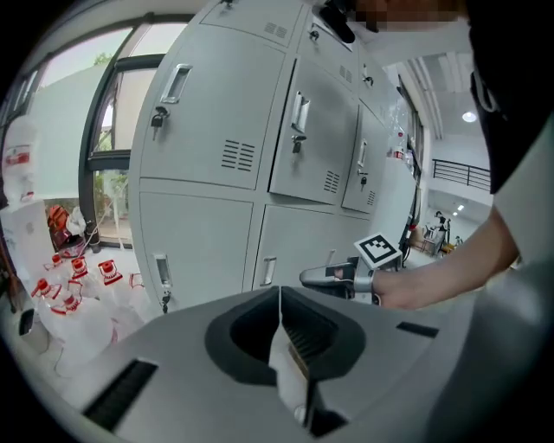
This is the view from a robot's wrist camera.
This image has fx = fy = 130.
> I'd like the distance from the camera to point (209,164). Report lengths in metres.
0.247 metres
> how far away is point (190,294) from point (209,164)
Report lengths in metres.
0.352 metres
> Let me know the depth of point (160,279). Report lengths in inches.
10.3 inches
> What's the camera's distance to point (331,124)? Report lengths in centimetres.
32.9 centimetres
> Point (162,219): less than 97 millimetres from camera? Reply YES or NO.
NO
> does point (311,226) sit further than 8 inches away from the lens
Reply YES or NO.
YES
